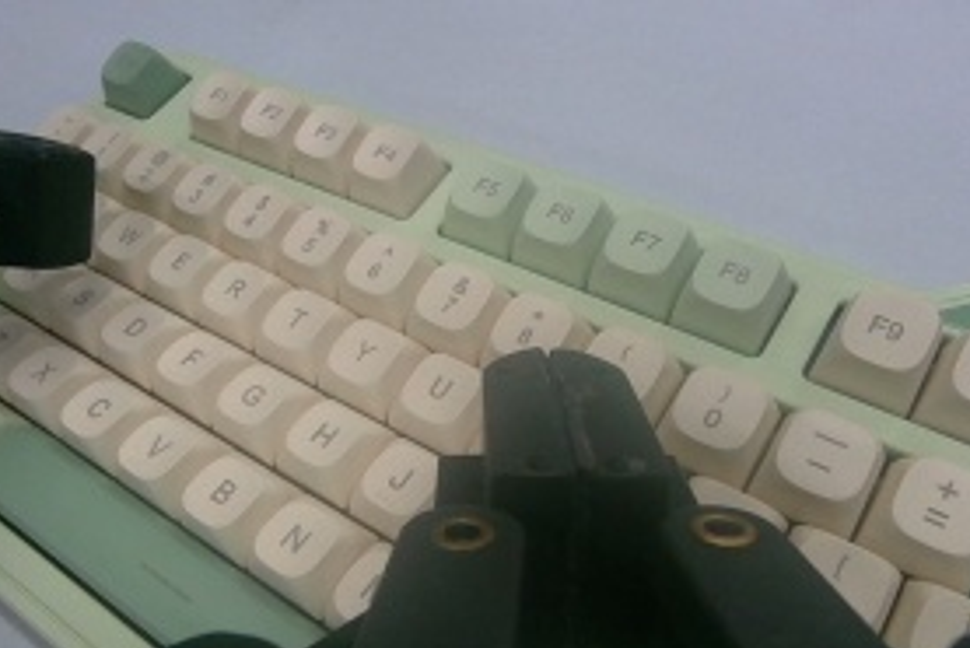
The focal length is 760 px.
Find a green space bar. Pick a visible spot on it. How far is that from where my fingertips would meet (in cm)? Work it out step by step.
Where the fingertips would meet: pixel (552, 464), depth: about 11.2 cm
Green space bar: pixel (162, 579), depth: about 13.3 cm
Ahead = object depth - fingertip depth = 13.3 - 11.2 = 2.1 cm
Right of the fingertips: about -6.7 cm
Down from the fingertips: about 2.2 cm
Straight-line distance = sqrt(ahead^2 + right^2 + down^2) = sqrt(2.1^2 + (-6.7)^2 + 2.2^2) = 7.4 cm
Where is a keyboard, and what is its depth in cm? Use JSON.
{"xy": [155, 422], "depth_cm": 15.2}
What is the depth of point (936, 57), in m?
0.231
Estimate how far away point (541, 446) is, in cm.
8.1
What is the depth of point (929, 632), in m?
0.110
